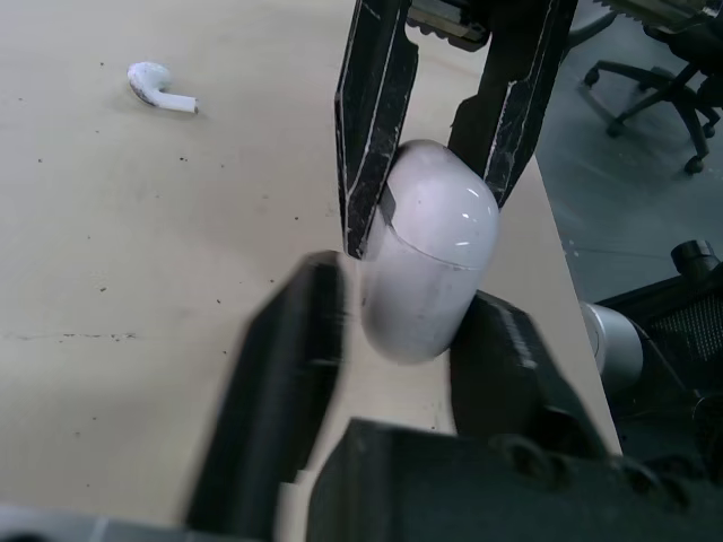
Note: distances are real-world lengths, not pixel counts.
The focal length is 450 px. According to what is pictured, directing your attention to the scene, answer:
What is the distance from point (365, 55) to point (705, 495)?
88 mm

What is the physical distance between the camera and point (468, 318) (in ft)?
0.261

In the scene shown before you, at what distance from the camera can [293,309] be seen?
2.78 inches

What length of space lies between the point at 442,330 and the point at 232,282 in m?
0.094

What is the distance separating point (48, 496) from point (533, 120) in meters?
0.148

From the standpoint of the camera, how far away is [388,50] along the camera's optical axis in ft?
0.275

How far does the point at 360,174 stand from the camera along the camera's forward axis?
0.086 metres

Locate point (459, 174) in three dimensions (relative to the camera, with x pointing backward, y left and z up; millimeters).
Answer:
(-80, -18, 17)

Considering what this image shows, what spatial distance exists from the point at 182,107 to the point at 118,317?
0.340 feet

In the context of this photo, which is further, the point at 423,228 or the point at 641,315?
the point at 641,315

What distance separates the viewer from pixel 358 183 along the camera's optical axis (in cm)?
8.7

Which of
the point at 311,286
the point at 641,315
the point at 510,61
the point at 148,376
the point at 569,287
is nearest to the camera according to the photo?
the point at 311,286

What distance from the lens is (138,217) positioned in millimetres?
163

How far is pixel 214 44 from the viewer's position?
0.750 feet

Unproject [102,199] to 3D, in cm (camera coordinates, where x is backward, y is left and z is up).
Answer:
(-16.5, 9.7, 2.6)

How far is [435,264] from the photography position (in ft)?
0.243

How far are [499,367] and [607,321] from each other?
1.057 ft

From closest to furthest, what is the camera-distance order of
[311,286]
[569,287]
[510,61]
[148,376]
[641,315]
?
[311,286] < [510,61] < [148,376] < [569,287] < [641,315]

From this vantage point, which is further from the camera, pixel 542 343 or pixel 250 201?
pixel 250 201

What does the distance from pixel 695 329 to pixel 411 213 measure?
343 mm

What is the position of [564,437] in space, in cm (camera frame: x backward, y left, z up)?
(-6.4, -3.0, -2.5)

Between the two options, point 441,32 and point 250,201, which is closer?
point 441,32

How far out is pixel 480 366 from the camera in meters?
0.074
